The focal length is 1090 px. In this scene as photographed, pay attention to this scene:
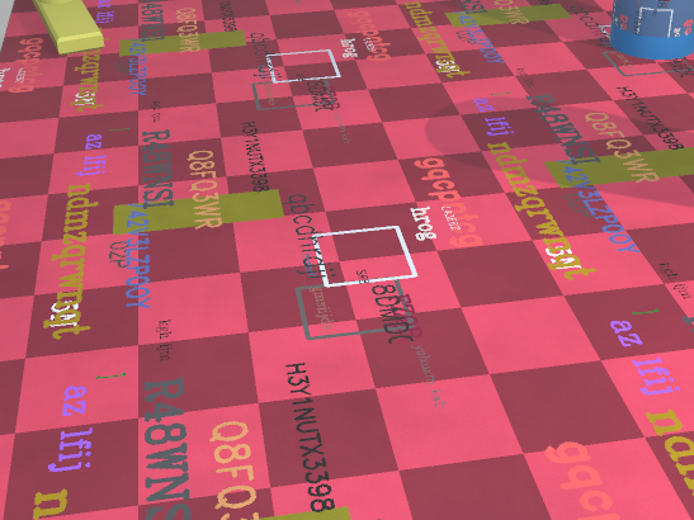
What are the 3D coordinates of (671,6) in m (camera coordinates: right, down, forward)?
(0.198, -0.155, 0.665)

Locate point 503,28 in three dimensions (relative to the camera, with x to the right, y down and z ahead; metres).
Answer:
(0.105, -0.156, 0.735)

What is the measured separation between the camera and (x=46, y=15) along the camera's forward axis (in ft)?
2.444

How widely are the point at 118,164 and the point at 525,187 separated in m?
0.217

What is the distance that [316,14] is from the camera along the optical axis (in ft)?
2.512

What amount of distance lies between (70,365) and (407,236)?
16.9 centimetres

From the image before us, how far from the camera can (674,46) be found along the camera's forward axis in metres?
0.680

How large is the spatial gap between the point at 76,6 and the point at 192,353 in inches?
15.60

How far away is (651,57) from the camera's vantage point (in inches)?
26.94

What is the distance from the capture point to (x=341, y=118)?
62.6 centimetres

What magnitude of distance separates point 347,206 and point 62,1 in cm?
33.4

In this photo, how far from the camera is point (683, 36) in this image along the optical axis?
67.8 centimetres

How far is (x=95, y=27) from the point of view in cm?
72.3

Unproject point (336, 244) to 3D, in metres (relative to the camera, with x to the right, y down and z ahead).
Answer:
(-0.005, -0.007, 0.514)

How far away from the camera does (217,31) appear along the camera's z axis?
744mm

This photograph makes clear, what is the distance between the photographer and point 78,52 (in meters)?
0.719
